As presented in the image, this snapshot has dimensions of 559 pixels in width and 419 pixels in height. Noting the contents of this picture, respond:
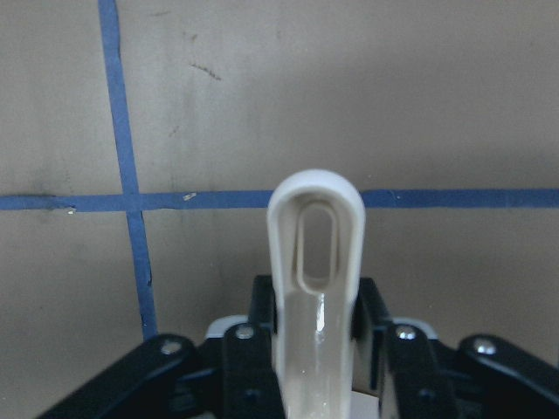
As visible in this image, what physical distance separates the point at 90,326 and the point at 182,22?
0.612 ft

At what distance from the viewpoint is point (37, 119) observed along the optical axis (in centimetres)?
23.2

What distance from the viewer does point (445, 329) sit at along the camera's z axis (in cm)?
21.4

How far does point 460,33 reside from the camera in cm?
19.0

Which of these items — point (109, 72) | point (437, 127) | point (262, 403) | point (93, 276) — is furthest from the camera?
point (93, 276)

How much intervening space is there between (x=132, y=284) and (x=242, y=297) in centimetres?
6.7

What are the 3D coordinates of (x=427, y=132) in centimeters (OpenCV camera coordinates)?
(7.1, -3.8, 19.9)

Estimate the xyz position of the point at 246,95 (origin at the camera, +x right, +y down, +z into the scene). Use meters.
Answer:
(-0.019, -0.059, 0.210)

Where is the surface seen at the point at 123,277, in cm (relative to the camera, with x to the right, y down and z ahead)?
(-9.5, 4.1, 24.0)

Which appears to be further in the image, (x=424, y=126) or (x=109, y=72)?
(x=109, y=72)

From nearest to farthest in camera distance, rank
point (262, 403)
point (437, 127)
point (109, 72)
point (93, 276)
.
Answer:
1. point (262, 403)
2. point (437, 127)
3. point (109, 72)
4. point (93, 276)

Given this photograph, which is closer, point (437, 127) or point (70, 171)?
point (437, 127)

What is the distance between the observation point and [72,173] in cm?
23.4

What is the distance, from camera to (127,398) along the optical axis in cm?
8.5

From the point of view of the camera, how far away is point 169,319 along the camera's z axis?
0.240 m

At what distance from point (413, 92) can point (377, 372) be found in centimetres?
13.7

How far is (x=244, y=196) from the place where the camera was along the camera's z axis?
220 millimetres

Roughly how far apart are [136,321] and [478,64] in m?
0.233

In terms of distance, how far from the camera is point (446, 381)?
3.33 inches

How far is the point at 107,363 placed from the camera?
0.252 metres

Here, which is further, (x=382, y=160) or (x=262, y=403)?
(x=382, y=160)

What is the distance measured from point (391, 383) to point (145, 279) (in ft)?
0.603

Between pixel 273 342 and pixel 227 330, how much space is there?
0.112 feet
